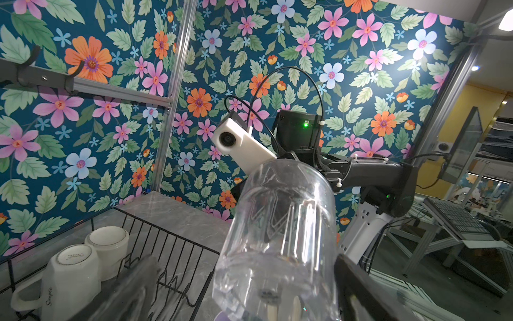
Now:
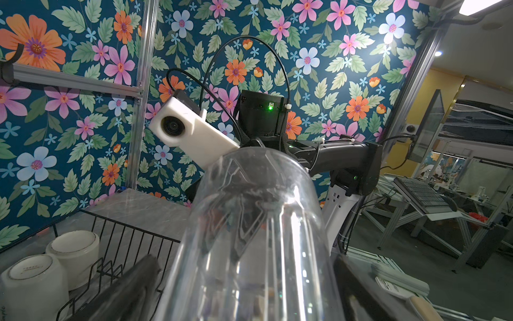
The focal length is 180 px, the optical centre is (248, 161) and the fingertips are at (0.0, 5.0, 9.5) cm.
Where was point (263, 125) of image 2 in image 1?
[299, 139]
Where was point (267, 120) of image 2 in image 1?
[302, 135]
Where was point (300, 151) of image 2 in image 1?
[333, 162]
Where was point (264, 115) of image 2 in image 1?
[300, 131]
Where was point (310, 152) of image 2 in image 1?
[342, 164]
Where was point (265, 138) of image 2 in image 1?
[300, 150]
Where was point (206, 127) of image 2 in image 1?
[251, 141]
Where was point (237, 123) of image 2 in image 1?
[275, 138]
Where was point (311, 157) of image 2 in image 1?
[344, 170]
